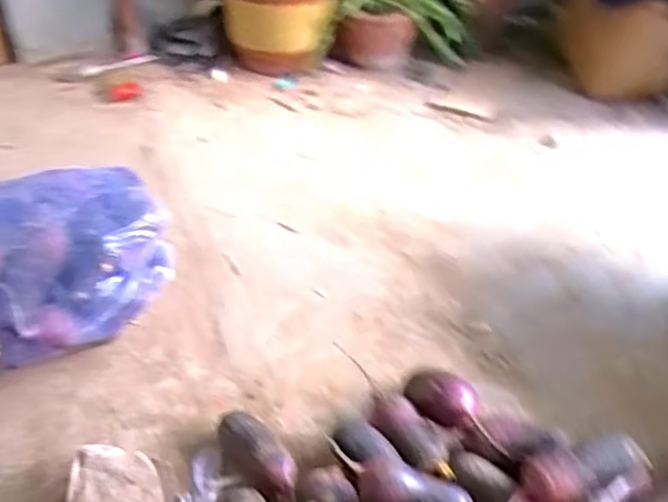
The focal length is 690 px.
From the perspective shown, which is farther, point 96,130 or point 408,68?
point 408,68

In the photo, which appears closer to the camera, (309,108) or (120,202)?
(120,202)

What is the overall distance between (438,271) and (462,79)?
75.0cm

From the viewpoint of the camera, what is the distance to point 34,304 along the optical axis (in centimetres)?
86.4

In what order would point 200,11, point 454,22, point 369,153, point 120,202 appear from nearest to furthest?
point 120,202, point 369,153, point 454,22, point 200,11

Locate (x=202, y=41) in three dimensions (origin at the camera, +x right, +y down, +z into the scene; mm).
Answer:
(-332, -512, 1736)

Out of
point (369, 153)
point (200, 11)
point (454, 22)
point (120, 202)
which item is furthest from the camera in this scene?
point (200, 11)

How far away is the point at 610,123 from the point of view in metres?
1.54

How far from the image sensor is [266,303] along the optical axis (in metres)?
1.09

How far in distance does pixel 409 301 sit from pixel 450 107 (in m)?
0.65

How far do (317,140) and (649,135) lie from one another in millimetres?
677

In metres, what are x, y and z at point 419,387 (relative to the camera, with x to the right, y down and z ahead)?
(0.107, 0.176, 0.890)

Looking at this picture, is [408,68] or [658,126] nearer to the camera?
[658,126]

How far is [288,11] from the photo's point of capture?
1635mm

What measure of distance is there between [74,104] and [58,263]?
90.8cm

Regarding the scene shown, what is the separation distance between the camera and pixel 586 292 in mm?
1164

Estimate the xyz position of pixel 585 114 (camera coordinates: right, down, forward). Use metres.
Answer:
(0.522, -0.281, 1.555)

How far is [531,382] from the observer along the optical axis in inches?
38.84

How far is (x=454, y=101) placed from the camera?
160.1cm

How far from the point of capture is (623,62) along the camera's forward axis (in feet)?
5.29

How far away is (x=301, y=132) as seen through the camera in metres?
1.51

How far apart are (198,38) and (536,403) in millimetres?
1240

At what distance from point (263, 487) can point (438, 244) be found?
59.6cm
